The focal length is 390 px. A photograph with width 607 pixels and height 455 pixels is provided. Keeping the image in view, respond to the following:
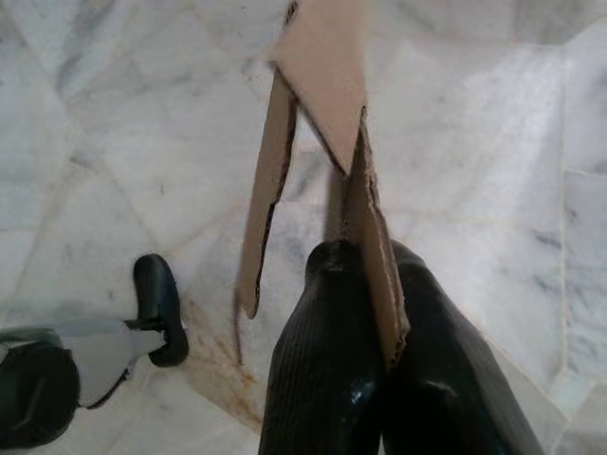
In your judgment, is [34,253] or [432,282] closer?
[432,282]

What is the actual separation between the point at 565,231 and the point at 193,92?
2.365ft

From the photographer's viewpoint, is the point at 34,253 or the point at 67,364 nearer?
the point at 67,364

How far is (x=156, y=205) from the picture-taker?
2.424 ft

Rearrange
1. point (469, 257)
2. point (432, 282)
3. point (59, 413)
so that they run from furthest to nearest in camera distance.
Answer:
point (469, 257)
point (59, 413)
point (432, 282)

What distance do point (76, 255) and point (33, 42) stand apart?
1.487 feet

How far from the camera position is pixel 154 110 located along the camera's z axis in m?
0.756

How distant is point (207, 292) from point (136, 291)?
0.401 feet

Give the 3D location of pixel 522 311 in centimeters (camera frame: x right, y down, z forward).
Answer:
(36.7, 15.3, 64.4)

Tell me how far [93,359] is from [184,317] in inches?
11.97

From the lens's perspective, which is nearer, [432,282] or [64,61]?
[432,282]

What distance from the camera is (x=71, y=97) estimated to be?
0.778m

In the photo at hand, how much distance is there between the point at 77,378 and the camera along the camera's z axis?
1.234 feet

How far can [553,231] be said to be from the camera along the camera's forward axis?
2.147ft

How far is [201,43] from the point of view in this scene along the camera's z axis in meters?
0.756

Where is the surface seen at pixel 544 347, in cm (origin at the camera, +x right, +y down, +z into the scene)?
(40.0, 21.0, 63.4)

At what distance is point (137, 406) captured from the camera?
2.310 feet

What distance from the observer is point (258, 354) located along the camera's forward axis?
692 mm

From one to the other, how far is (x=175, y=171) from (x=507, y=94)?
0.632 m

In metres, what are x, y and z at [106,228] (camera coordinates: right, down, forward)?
(-0.383, 0.016, 0.747)

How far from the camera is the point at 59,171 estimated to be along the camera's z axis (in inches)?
30.23

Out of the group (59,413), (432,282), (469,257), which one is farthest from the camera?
(469,257)

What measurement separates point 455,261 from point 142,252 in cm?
57.4
